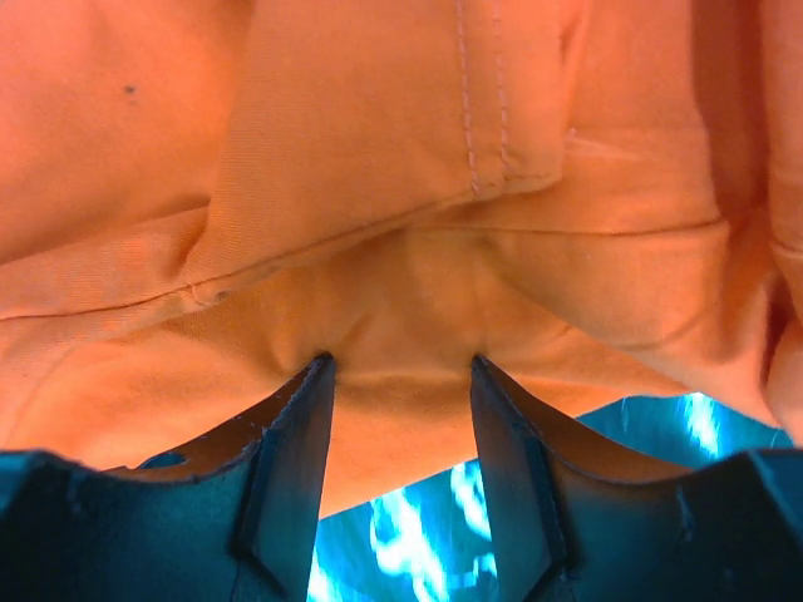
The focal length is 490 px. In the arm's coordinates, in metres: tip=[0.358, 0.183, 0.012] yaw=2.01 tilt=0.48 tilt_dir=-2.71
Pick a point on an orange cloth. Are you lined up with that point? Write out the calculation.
Orange cloth: pixel (550, 187)
Spot straight below the gripper: (400, 363)
Error right in the picture ≈ 0.043 m
Error up in the picture ≈ 0.053 m
Picture right, in the arm's axes = (cos(yaw), sin(yaw)) = (cos(2.01), sin(2.01)) = (-0.425, 0.905)
Picture up, in the arm's axes = (-sin(yaw), cos(yaw)) = (-0.905, -0.425)
Move = error right × picture right + error up × picture up = 0.043 × (-0.425, 0.905) + 0.053 × (-0.905, -0.425) = (-0.066, 0.016) m
Target = tip + move = (0.358, 0.183) + (-0.066, 0.016) = (0.292, 0.199) m
Length of the move = √((-0.066)² + 0.016²) = 0.068 m
Lined up (within 0.02 m)? 0.068 ≥ 0.02, so no
